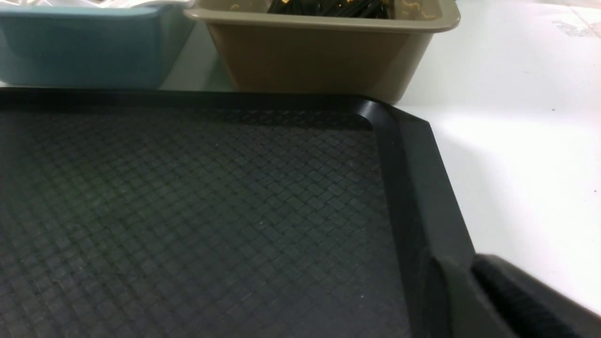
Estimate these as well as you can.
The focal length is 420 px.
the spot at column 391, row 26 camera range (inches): 13
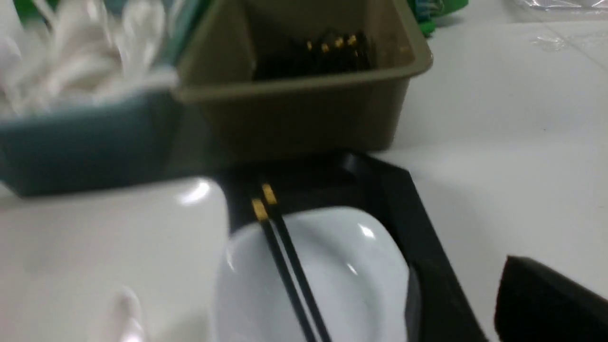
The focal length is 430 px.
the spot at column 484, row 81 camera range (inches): 20
